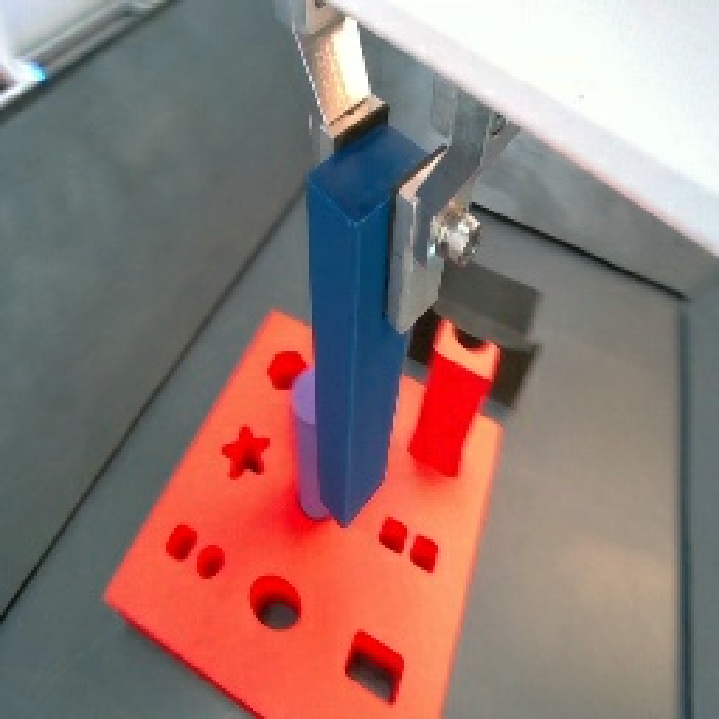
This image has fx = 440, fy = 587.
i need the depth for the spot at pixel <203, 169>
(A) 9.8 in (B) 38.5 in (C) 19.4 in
C
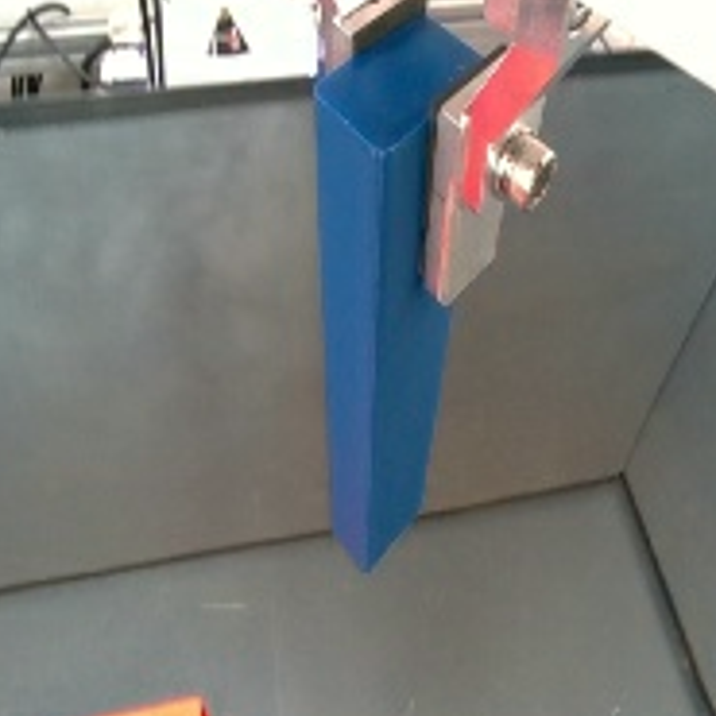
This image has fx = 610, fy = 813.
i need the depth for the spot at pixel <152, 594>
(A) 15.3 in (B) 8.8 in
A
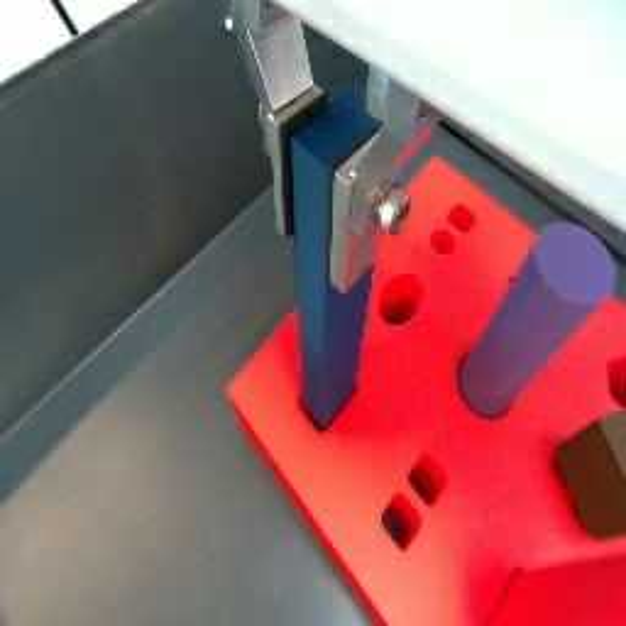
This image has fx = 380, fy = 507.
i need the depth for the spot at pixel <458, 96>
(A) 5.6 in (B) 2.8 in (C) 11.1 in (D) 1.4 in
B
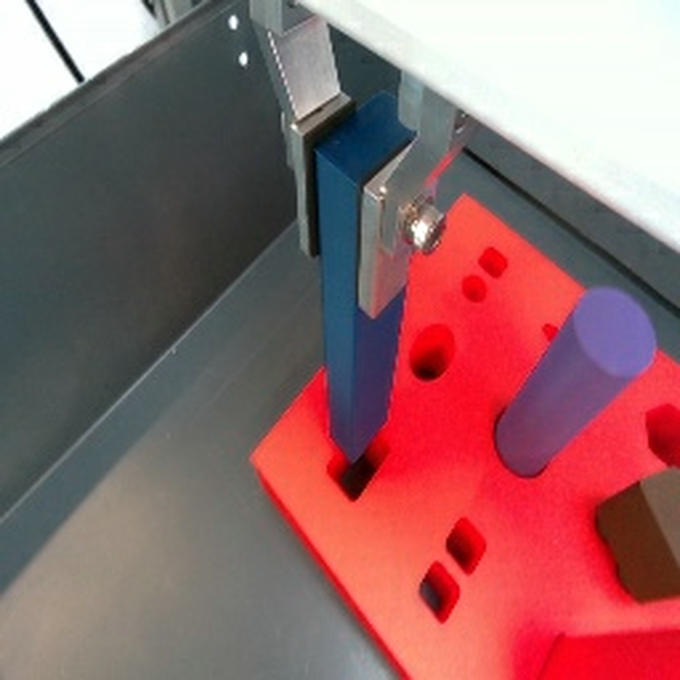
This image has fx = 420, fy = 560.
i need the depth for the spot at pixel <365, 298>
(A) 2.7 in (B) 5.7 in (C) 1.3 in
B
